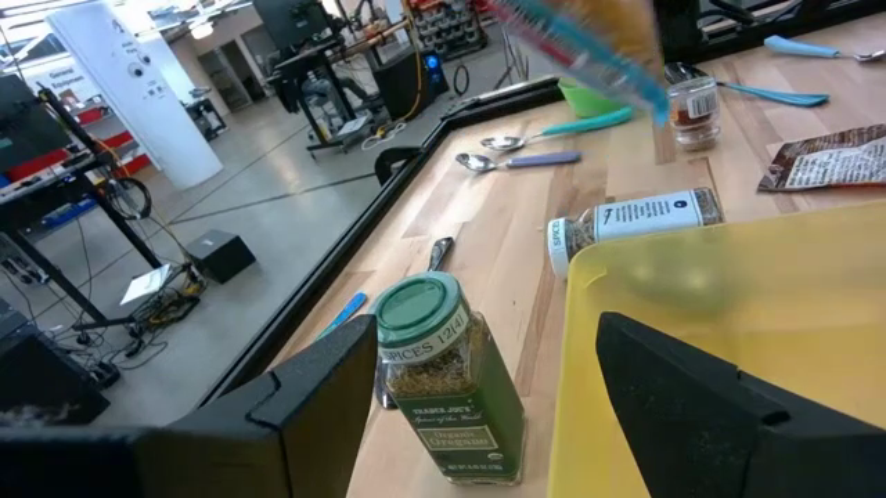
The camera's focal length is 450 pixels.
<question>If the only one of the spice jar located at [694, 103] and the green-lidded jar located at [450, 385] left unmoved is the one nearest the lens, is the green-lidded jar located at [450, 385] left unmoved?</question>
<answer>yes</answer>
<question>After rotating this photo by 180 degrees, is the green-lidded jar located at [450, 385] to the left or right of the spice jar located at [694, 103]?</question>
<answer>right</answer>
<question>Does nudging the green-lidded jar located at [450, 385] on its right side, as the camera sees it, move it farther or closer, relative to the spice jar located at [694, 103]?</question>
<answer>farther</answer>
<question>Moving straight at a fixed speed, which of the spice jar located at [694, 103] or the green-lidded jar located at [450, 385] would take the camera more seconds to touch?</question>
<answer>the spice jar</answer>
